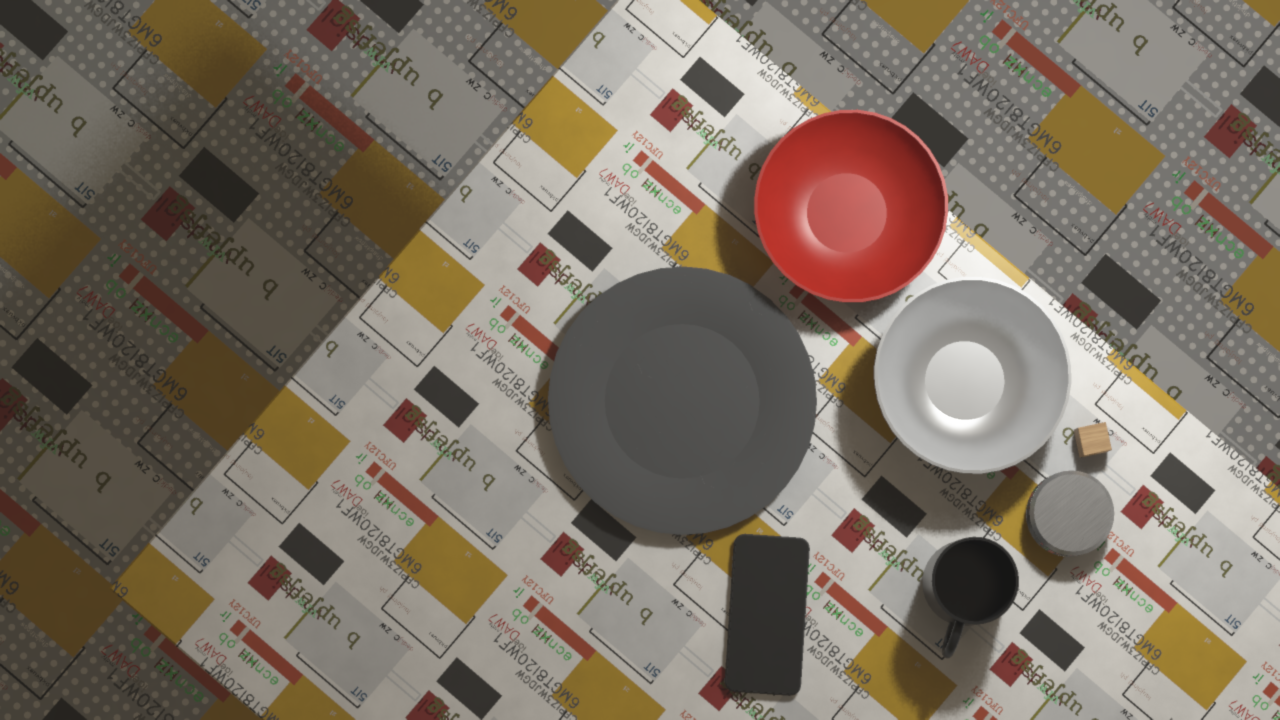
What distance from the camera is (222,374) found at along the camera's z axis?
4244mm

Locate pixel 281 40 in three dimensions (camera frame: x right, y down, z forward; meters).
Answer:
(-0.436, -0.388, 4.284)

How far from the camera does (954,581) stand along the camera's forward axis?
3.537 metres

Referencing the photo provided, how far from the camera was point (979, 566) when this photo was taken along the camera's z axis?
3539 mm

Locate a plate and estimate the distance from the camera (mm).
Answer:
[682, 400], 3546 mm

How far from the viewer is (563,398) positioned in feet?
11.590

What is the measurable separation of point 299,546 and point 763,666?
479mm

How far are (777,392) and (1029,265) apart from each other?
826 mm

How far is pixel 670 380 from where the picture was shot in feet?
11.639

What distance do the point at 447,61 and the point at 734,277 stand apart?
2.815ft

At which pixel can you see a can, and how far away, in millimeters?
[1070,513], 3516 millimeters

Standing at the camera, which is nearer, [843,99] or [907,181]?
[907,181]

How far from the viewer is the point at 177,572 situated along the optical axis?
352.0 cm

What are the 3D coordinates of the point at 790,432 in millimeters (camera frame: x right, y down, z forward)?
(151, 73, 3537)

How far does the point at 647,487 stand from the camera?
3.532 meters

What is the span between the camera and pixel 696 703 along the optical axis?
138.67 inches

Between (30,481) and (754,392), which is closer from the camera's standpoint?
(754,392)

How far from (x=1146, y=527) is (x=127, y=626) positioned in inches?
51.63
